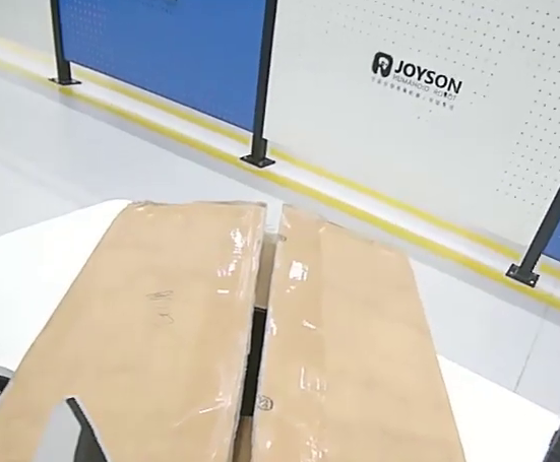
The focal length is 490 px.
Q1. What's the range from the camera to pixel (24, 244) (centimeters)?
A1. about 66.4 cm

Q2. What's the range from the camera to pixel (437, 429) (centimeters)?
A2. about 25.0 cm

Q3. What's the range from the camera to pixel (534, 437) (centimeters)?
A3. about 45.4 cm

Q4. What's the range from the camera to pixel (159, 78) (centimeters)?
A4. about 289.2 cm

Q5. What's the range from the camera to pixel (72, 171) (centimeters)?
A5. about 229.4 cm

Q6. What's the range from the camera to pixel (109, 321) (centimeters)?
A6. about 29.7 cm

